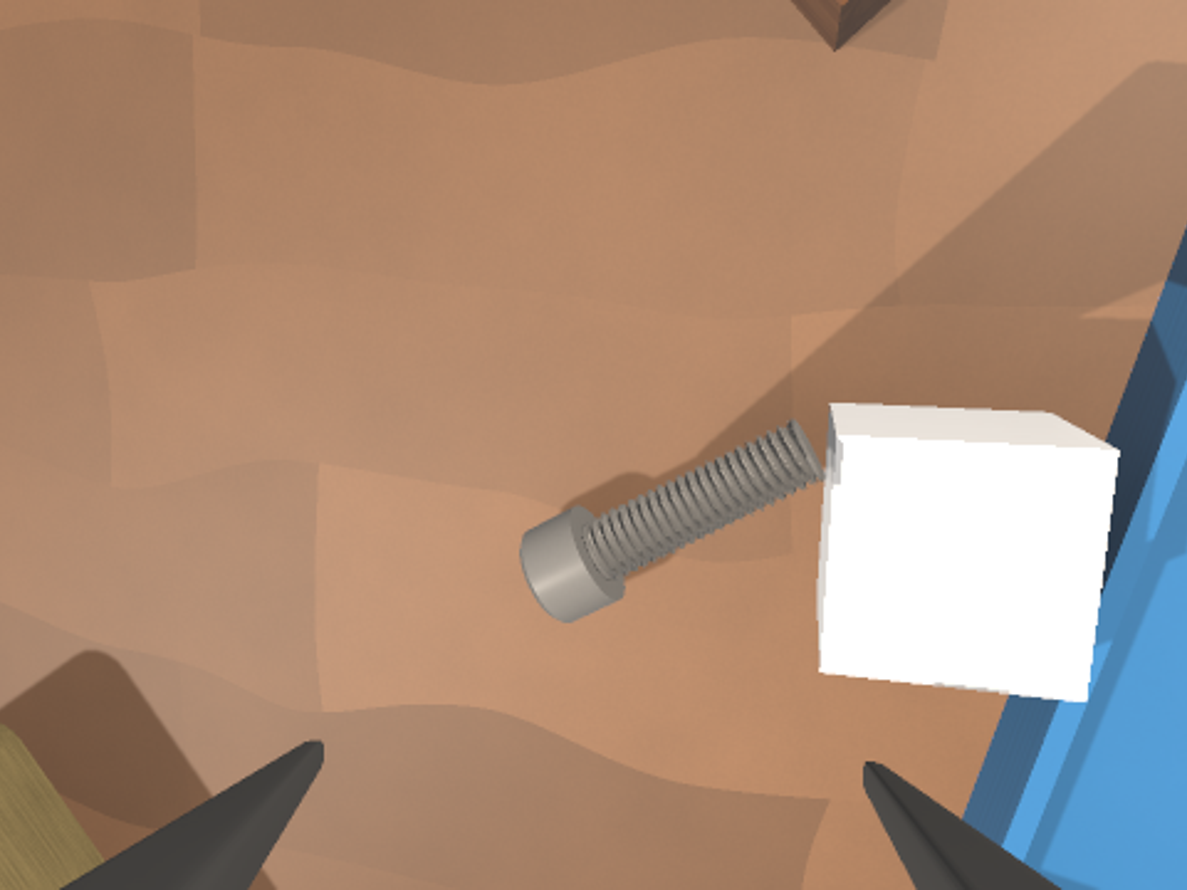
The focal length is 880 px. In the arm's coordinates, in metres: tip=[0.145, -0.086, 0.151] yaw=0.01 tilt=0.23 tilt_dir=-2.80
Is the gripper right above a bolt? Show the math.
Bolt: pixel (663, 520)
Going straight down, the gripper lands at: (659, 607)
Gap right in the image ≈ 0.002 m
Gap up in the image ≈ 0.021 m
Image right, in the arm's axes = (cos(yaw), sin(yaw)) = (cos(0.01), sin(0.01)) = (1.000, 0.010)
Image up, in the arm's axes = (-sin(yaw), cos(yaw)) = (-0.010, 1.000)
Move = gap right × image right + gap up × image up = 0.002 × (1.000, 0.010) + 0.021 × (-0.010, 1.000) = (0.002, 0.021) m
New position = tip + move = (0.145, -0.086) + (0.002, 0.021) = (0.147, -0.065) m
Distance to move = √(0.002² + 0.021²) = 0.021 m
Lined up (within 0.02 m)? 0.021 ≥ 0.02, so no
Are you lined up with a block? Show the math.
Block: pixel (963, 547)
Going straight down, the gripper lands at: (659, 607)
Gap right in the image ≈ 0.045 m
Gap up in the image ≈ 0.028 m
Image right, in the arm's axes = (cos(yaw), sin(yaw)) = (cos(0.01), sin(0.01)) = (1.000, 0.010)
Image up, in the arm's axes = (-sin(yaw), cos(yaw)) = (-0.010, 1.000)
Move = gap right × image right + gap up × image up = 0.045 × (1.000, 0.010) + 0.028 × (-0.010, 1.000) = (0.045, 0.028) m
New position = tip + move = (0.145, -0.086) + (0.045, 0.028) = (0.190, -0.058) m
Distance to move = √(0.045² + 0.028²) = 0.053 m
Lined up (within 0.02 m)? 0.053 ≥ 0.02, so no
